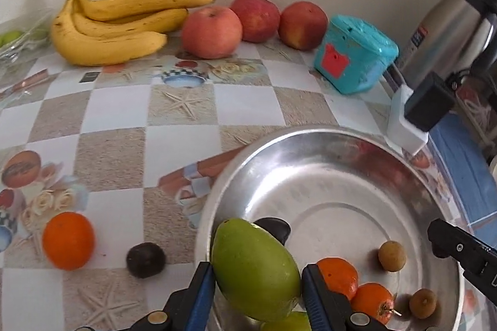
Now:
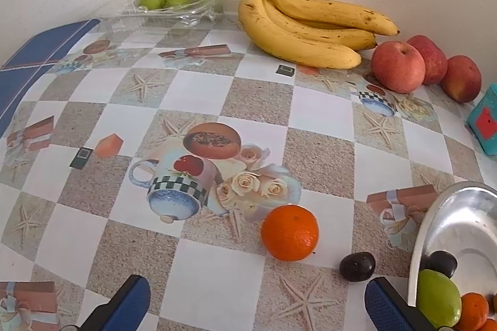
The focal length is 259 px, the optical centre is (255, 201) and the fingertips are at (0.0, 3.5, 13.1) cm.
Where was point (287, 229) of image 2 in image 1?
[55, 239]
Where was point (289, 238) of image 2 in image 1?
[58, 246]
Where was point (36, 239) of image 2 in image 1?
out of view
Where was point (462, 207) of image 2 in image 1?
[296, 158]
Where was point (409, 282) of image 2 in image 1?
[194, 263]
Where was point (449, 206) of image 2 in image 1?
[271, 162]
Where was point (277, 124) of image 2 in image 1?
[70, 134]
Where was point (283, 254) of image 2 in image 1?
[62, 264]
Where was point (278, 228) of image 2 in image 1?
[50, 240]
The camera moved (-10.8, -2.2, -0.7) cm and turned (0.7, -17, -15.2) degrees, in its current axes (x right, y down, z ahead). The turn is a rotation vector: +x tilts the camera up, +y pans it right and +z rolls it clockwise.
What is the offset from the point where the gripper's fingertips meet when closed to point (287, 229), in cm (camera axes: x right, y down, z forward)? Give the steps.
Match in image 1: (55, 239)
Lens distortion: too large to triangulate
Depth by eye ~ 16.5 cm
Right of the camera = (x - centre x) * depth / focal length = (287 - 255) * 16.5 / 259 = 2.0 cm
Down from the camera = (y - centre y) * depth / focal length = (229 - 201) * 16.5 / 259 = 1.8 cm
Offset = (right, down, depth) - fingertips = (2.0, 1.8, 16.5) - (0.0, 3.5, 13.1) = (2.0, -1.7, 3.4) cm
Between the fingers? no
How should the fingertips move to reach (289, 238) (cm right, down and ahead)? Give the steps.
Match in image 1: (58, 246)
Lens distortion: too large to triangulate
Depth by eye ~ 16.4 cm
Right of the camera = (x - centre x) * depth / focal length = (289 - 255) * 16.4 / 259 = 2.2 cm
Down from the camera = (y - centre y) * depth / focal length = (238 - 201) * 16.4 / 259 = 2.3 cm
Offset = (right, down, depth) - fingertips = (2.2, 2.3, 16.4) - (0.0, 3.5, 13.1) = (2.2, -1.2, 3.3) cm
Between the fingers? no
